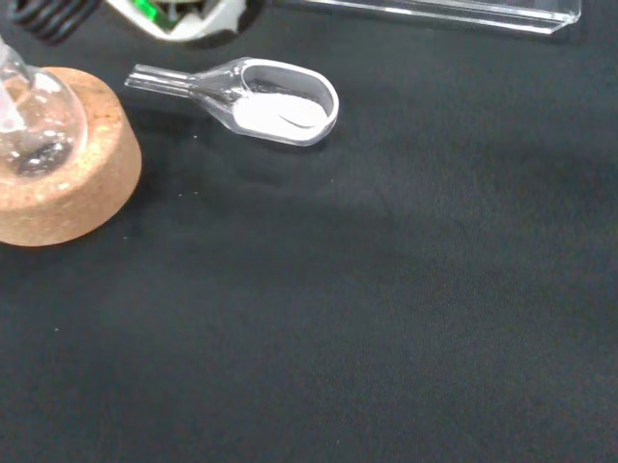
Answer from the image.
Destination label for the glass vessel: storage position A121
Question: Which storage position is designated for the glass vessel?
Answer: The glass vessel is designated for storage position A121.

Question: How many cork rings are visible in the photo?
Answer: One cork ring.

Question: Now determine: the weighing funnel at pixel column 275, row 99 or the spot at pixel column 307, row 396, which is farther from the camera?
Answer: The weighing funnel at pixel column 275, row 99

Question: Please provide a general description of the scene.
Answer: A dark work surface holds a clear scoop-like vessel containing white material, and a rounded glass vessel rests on a cork ring at the left. Part of a blurred device with a green glow appears at the top edge, along with a clear, transparent object near the upper right. Much of the surface is otherwise empty.

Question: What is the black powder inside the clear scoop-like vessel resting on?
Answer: The material in the vessel is white, not black.

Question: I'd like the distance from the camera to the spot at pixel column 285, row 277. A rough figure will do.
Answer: 10 inches

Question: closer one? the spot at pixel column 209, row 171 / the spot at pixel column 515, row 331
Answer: The spot at pixel column 515, row 331

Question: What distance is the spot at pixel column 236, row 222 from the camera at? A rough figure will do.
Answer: 10 inches

